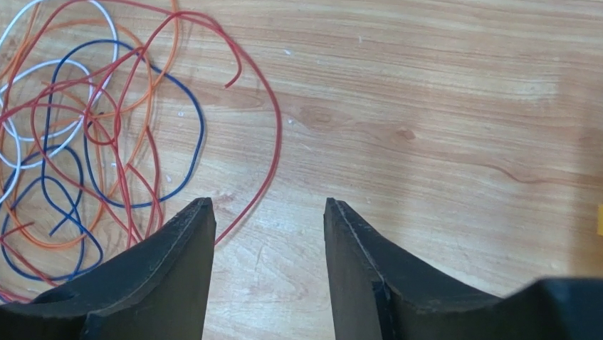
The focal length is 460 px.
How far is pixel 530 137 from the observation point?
0.23m

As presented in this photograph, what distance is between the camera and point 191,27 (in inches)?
10.95

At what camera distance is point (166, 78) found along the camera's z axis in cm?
28.0

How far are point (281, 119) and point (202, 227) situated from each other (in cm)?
14.4

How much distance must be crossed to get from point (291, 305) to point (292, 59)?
0.454 ft

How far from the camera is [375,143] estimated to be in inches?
9.86

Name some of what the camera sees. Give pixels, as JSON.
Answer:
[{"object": "cables", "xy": [75, 151]}]

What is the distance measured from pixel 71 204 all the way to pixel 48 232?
2.6 cm

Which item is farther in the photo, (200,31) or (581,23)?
(200,31)

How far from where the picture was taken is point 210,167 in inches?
10.64

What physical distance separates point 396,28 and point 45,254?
26.0cm

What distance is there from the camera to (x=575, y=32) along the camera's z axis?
23.3cm

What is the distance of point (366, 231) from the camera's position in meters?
0.12

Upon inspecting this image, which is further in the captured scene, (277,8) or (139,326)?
(277,8)

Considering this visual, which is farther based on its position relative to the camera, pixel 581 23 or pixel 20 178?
pixel 20 178

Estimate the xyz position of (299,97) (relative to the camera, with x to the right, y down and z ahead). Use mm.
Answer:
(-2, -41, 261)

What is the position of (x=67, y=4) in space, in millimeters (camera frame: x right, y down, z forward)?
(-160, -113, 299)

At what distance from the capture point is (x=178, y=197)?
27.4cm
